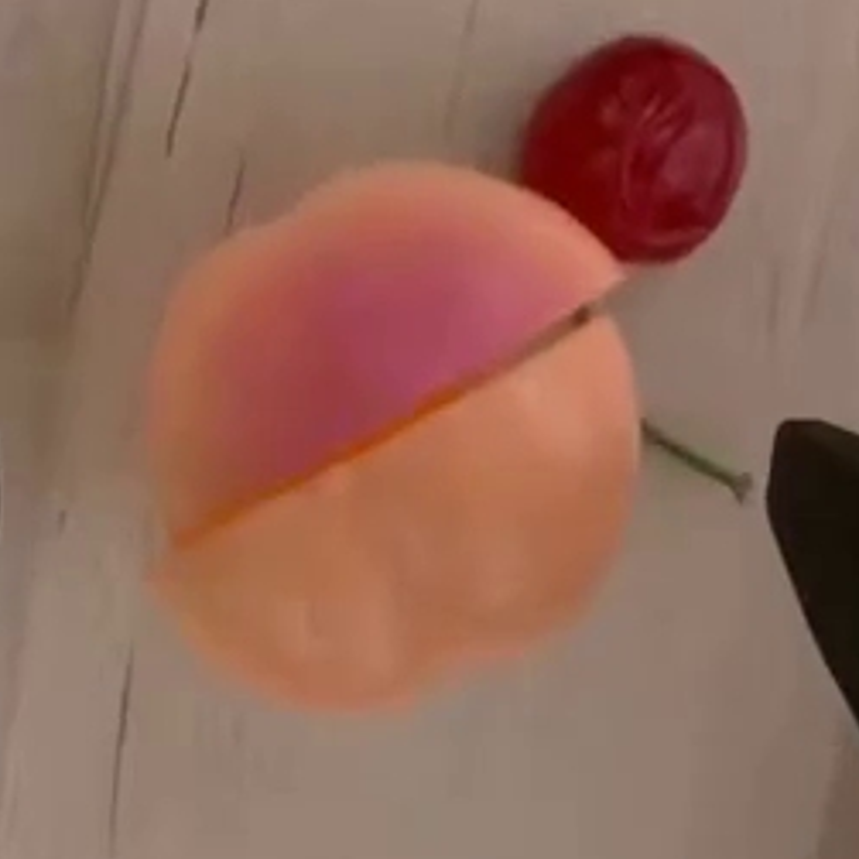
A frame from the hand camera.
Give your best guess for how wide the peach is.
0.047 meters
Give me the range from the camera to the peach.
0.099 meters
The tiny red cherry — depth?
0.122 meters
